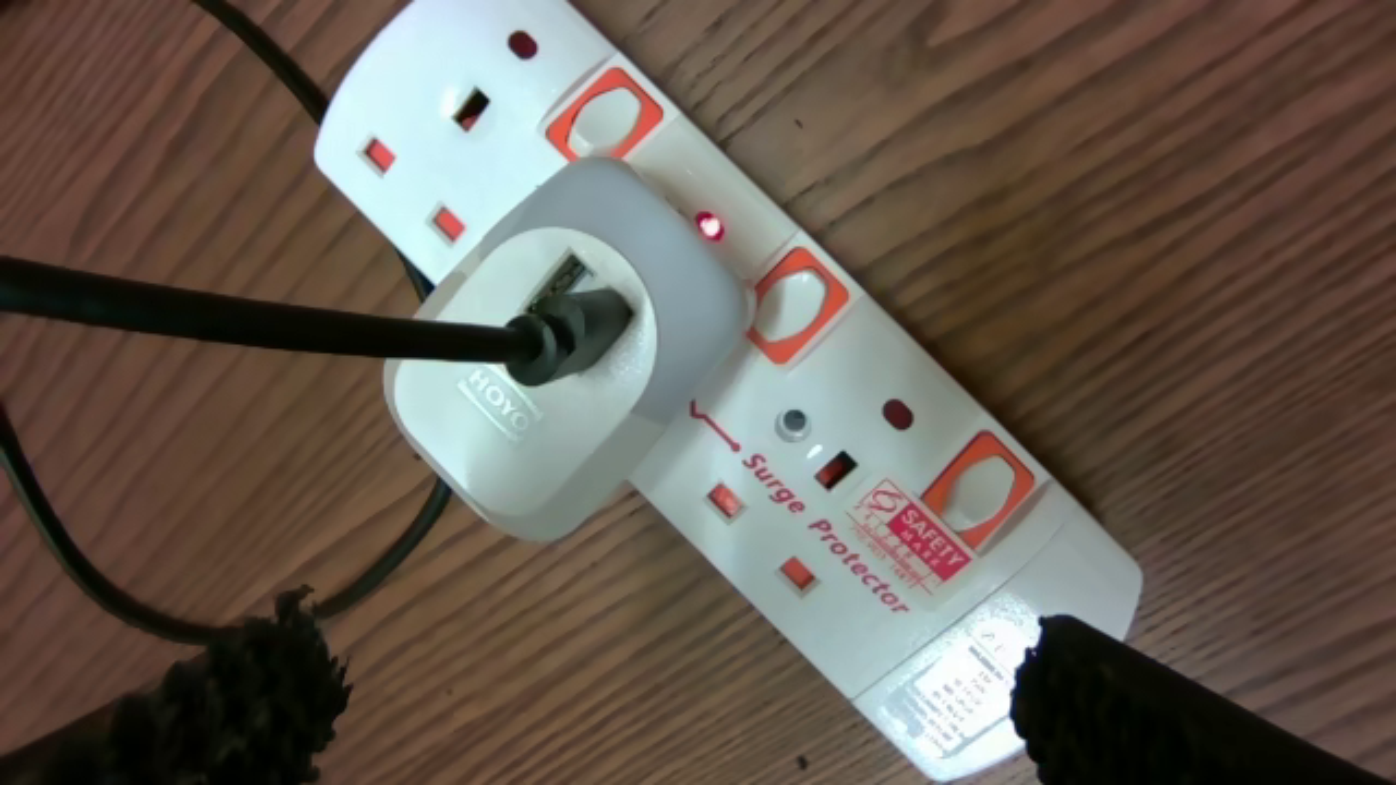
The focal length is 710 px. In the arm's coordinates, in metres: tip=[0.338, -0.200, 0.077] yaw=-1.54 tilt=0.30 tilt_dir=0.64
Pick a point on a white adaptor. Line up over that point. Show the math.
White adaptor: pixel (792, 432)
Spot straight below the gripper: (741, 504)
Offset right in the picture ≈ 0.011 m
Offset up in the picture ≈ 0.017 m
Picture right, in the arm's axes = (cos(yaw), sin(yaw)) = (cos(-1.54), sin(-1.54)) = (0.031, -1.000)
Picture up, in the arm's axes = (-sin(yaw), cos(yaw)) = (1.000, 0.031)
Move = offset right × picture right + offset up × picture up = 0.011 × (0.031, -1.000) + 0.017 × (1.000, 0.031) = (0.017, -0.010) m
Target = tip + move = (0.338, -0.200) + (0.017, -0.010) = (0.355, -0.210) m
Distance to move = √(0.017² + (-0.010)²) = 0.01972 m
Already lined up (within 0.02 m)? 0.01972 < 0.02, so yes
